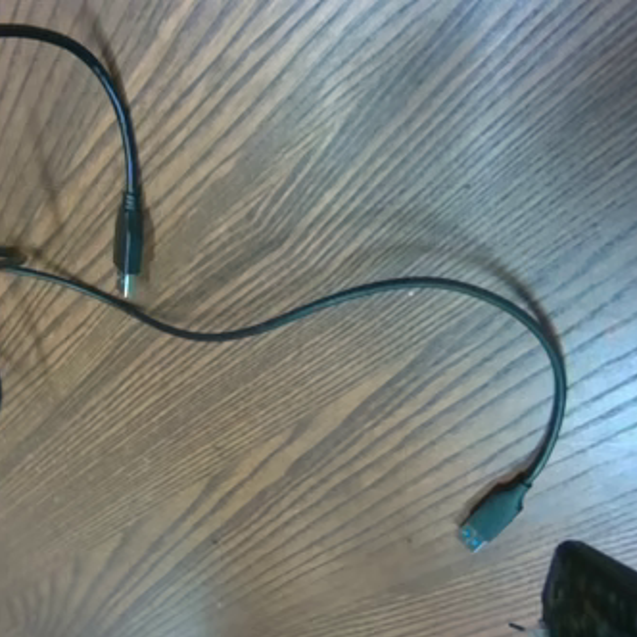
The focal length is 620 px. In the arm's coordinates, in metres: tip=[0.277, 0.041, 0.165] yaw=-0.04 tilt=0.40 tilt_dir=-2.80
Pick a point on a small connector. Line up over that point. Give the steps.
Small connector: pixel (501, 507)
Where the gripper would land: (421, 199)
Gap right in the picture ≈ 0.056 m
Gap up in the picture ≈ -0.133 m
Picture right, in the arm's axes = (cos(yaw), sin(yaw)) = (cos(-0.04), sin(-0.04)) = (0.999, -0.040)
Picture up, in the arm's axes = (-sin(yaw), cos(yaw)) = (0.040, 0.999)
Move = gap right * picture right + gap up * picture up = 0.056 * (0.999, -0.040) + (-0.133) * (0.040, 0.999) = (0.051, -0.135) m
Target = tip + move = (0.277, 0.041) + (0.051, -0.135) = (0.328, -0.094) m
Length of the move = sqrt(0.051^2 + (-0.135)^2) = 0.144 m
Lined up to begin with (within 0.02 m)? 0.144 >= 0.02, so no
